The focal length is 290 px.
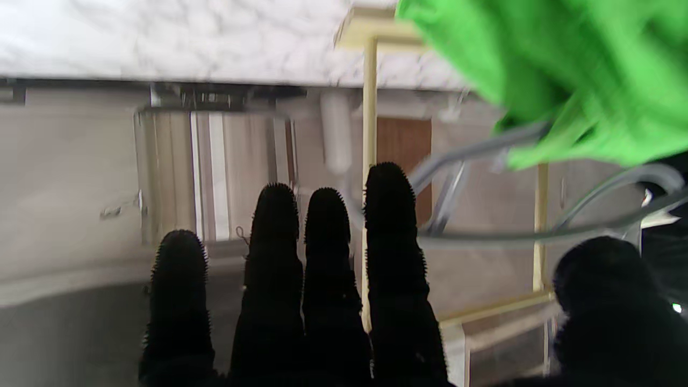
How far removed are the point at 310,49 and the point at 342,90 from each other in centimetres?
20.1

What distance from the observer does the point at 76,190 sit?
453 mm

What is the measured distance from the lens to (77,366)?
0.45 meters

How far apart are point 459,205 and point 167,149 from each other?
0.63 meters

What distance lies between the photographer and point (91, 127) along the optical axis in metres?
0.46

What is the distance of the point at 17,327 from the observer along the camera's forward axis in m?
0.41

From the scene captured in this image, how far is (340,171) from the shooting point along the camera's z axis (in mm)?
596

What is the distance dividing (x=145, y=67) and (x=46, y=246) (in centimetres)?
30.3

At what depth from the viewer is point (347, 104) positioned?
23.60 inches

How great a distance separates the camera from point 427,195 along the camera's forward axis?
26.35 inches

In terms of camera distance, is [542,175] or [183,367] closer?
[183,367]

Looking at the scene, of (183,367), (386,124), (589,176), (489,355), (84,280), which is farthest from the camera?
(589,176)

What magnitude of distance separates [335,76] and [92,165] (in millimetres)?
424

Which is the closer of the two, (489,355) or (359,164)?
(359,164)

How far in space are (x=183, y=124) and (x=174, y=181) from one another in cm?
10.2

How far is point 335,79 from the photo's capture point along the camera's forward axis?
1.760 ft

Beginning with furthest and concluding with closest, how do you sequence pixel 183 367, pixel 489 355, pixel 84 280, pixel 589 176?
pixel 589 176, pixel 489 355, pixel 84 280, pixel 183 367

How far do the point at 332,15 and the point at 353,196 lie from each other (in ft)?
1.15

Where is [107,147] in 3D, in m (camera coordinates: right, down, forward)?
(-0.372, -0.083, 0.475)

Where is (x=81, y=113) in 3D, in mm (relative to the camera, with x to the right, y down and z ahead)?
(-396, -131, 454)

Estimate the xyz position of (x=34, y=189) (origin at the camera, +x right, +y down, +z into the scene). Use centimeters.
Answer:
(-44.3, -1.2, 42.4)

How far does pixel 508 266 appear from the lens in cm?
76.6

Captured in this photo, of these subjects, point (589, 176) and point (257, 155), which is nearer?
point (257, 155)
